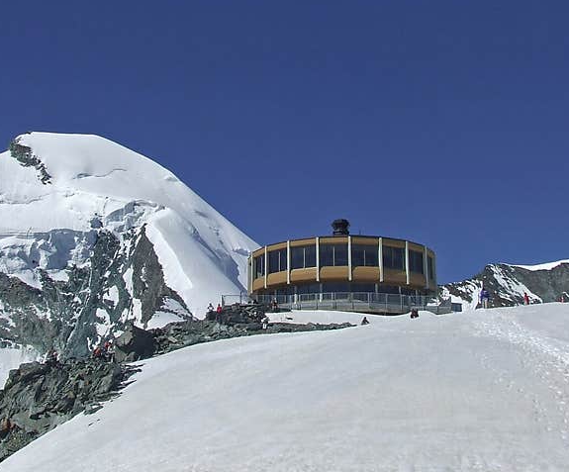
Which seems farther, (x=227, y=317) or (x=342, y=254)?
(x=342, y=254)

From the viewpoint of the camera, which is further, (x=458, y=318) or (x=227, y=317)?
(x=227, y=317)

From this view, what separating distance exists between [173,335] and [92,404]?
11551 mm

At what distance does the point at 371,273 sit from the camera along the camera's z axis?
59.8 meters

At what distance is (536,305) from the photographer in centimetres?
3846

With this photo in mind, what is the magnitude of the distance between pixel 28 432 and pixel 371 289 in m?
33.5

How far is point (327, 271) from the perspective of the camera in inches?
2356

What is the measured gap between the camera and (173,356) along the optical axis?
35.4 meters

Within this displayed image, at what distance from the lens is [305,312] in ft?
164

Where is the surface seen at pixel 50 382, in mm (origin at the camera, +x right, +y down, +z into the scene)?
(-8985, 5642, 33003)

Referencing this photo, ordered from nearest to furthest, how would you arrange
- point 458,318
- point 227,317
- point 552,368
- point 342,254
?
point 552,368
point 458,318
point 227,317
point 342,254

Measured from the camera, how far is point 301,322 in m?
47.2

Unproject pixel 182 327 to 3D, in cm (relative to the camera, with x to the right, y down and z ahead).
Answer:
(-520, 465, 4404)

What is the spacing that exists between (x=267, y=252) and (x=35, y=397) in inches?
1283

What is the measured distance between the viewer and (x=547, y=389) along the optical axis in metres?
22.6

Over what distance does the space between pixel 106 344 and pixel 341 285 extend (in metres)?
23.9

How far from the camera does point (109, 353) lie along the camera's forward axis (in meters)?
37.3

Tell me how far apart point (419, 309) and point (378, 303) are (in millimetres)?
2707

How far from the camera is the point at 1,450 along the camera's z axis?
95.1 feet

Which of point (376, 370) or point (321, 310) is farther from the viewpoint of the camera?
point (321, 310)

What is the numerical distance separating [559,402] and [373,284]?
38.3 metres

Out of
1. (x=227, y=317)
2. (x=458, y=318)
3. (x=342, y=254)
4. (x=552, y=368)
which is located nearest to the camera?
(x=552, y=368)

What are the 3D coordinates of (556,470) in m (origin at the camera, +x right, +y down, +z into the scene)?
(5.33, 4.61, 17.12)
